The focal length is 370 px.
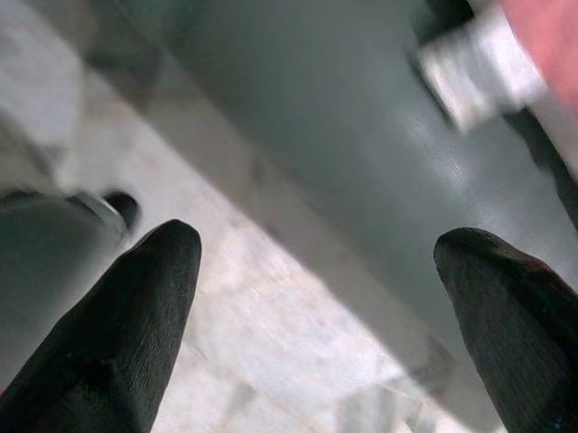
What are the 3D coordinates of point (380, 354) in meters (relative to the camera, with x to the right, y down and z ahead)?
(0.201, 0.306, 0.797)

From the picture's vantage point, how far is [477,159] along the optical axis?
23.8 cm

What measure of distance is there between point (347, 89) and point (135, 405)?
0.661 ft

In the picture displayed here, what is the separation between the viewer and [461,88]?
210 millimetres

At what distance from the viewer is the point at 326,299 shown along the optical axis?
2.404ft

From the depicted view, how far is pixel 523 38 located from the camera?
0.609 ft

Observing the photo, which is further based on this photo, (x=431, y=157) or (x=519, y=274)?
(x=431, y=157)

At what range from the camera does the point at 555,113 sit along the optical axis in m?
0.207

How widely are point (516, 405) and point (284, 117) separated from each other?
204 millimetres

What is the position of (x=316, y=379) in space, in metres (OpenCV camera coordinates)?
(0.057, 0.337, 0.748)

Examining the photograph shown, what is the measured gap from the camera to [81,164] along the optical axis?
0.568 m

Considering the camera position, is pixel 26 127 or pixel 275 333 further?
pixel 275 333

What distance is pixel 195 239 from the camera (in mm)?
100

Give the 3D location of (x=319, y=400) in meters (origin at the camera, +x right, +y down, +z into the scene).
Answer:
(0.064, 0.384, 0.756)

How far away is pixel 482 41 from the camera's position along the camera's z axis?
0.633 ft

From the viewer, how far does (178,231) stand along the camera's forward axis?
94 mm

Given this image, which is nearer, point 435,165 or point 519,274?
point 519,274

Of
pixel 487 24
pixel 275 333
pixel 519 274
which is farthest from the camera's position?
pixel 275 333

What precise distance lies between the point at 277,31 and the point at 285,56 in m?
0.014

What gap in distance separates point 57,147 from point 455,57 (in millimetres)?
567

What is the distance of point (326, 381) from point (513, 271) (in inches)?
29.95

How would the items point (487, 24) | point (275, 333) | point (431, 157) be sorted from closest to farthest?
point (487, 24)
point (431, 157)
point (275, 333)

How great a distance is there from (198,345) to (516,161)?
0.588m
